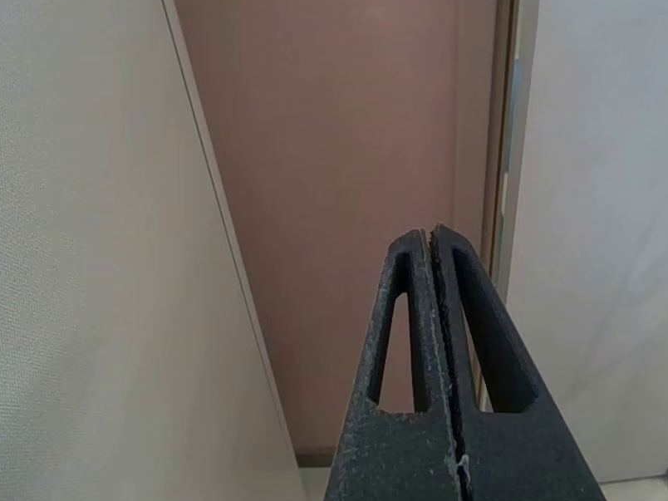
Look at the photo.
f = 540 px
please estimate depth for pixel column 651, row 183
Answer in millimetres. 624 millimetres.
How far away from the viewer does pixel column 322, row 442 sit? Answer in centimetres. Roughly 98.0 centimetres.
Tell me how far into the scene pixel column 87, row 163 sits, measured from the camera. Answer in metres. I'd estimate 0.364 metres.
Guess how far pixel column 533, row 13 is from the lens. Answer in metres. 0.546 metres from the camera.
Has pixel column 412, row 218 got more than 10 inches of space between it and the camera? Yes
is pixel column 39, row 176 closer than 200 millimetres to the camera No
